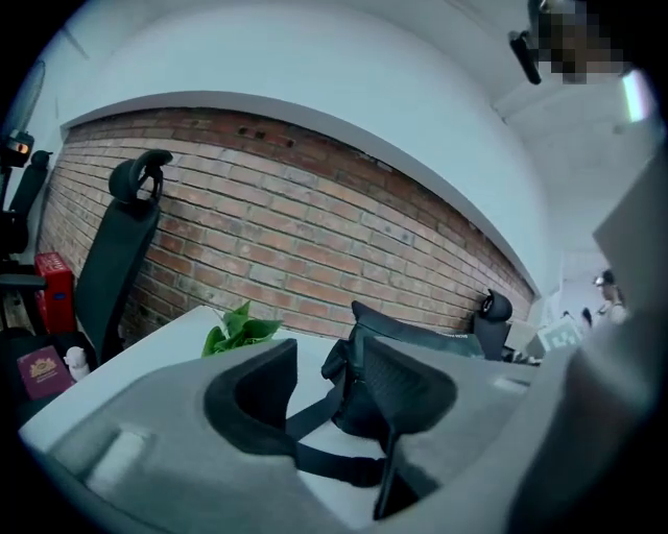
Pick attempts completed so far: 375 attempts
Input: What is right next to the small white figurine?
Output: A passport-like booklet is right next to the small white figurine.
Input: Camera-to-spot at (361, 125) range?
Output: approximately 38.2 centimeters
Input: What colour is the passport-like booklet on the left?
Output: Dark purple or maroon
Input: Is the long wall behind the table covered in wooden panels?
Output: No, the wall behind the table is brick.
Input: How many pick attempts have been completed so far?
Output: 375 attempts
